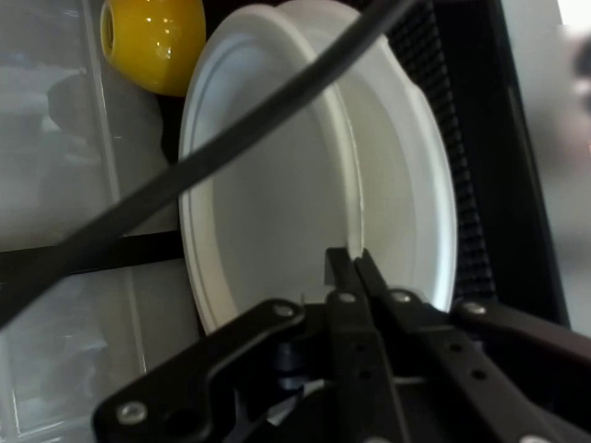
camera to the surface at (432,335) longer than camera to the yellow cup located at (159,45)?
no
Which one is farther, camera-wise: the surface at (25,414) or the surface at (204,377)?
the surface at (25,414)
dist the surface at (432,335) to the yellow cup located at (159,45), in millimetres?
317 millimeters
Quick one: the surface at (134,232) nearer the lens than the surface at (542,32)?
no
what is distance of the surface at (452,367) to the camera
Answer in millimetres.
92 millimeters
Quick sanity check: the surface at (16,194) more than 590 millimeters out from the camera?
no
Please give distance of the surface at (25,414) from the surface at (204,377). Answer in millimetres.
333 millimeters
